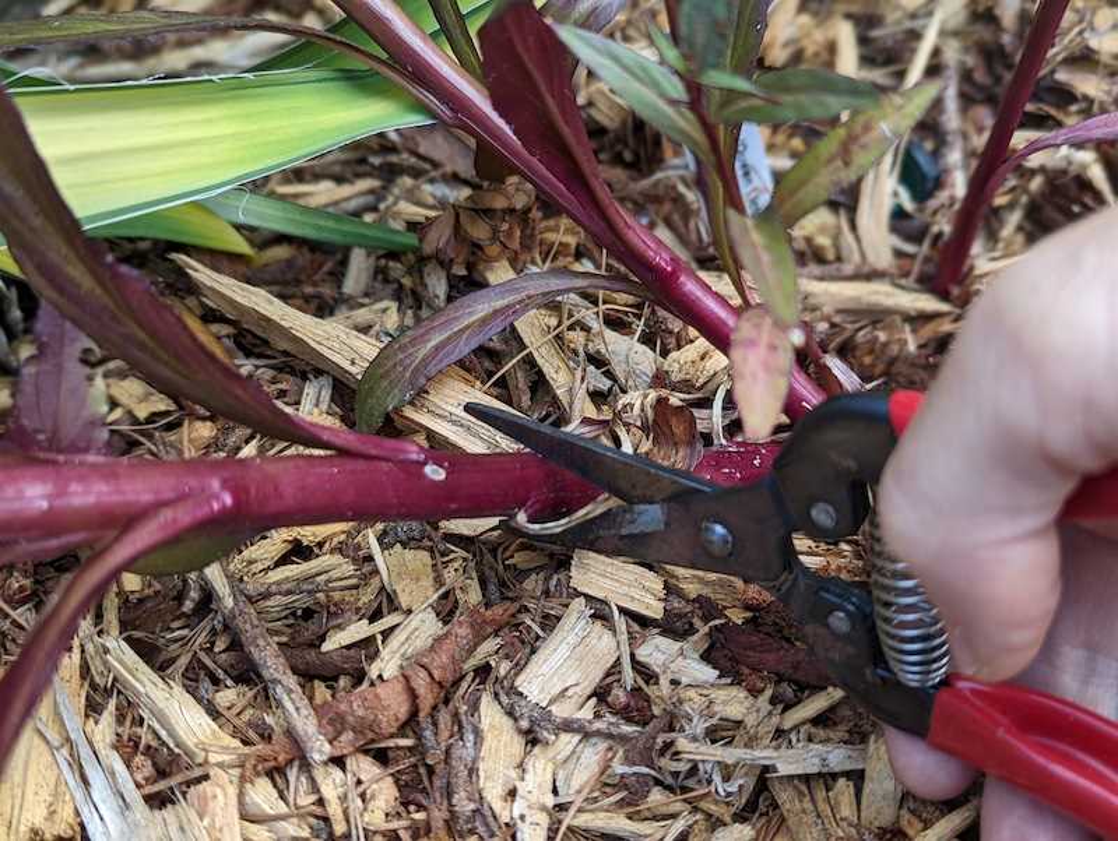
What's the black blade at [693, 534]'s width? Answer in mm. Return JSON. -> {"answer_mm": 14}
What's the metal spring at [904, 616]'s width? Answer in mm. Return JSON. -> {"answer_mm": 11}
What's the wood chip at [354, 361]'s width? Answer in mm. Return JSON. -> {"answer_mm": 11}
